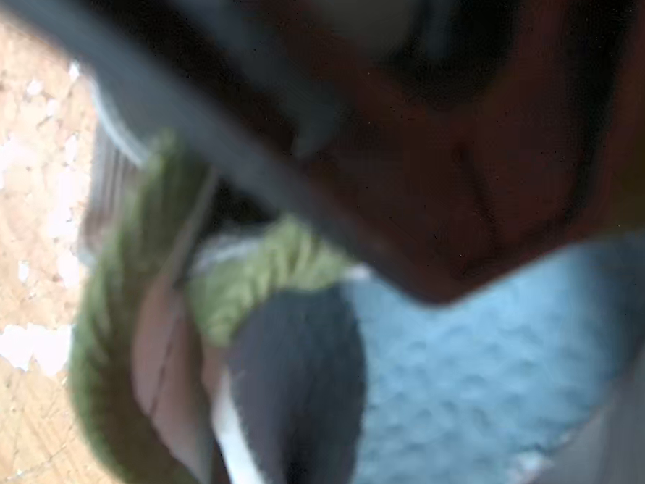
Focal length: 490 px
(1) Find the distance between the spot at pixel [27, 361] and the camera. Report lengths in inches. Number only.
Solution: 5.6
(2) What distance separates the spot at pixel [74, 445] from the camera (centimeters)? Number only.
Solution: 14.9
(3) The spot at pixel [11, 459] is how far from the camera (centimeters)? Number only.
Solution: 14.9
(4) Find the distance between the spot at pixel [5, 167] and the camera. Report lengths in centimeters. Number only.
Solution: 13.2
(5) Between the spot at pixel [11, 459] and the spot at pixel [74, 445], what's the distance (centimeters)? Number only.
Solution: 2.3
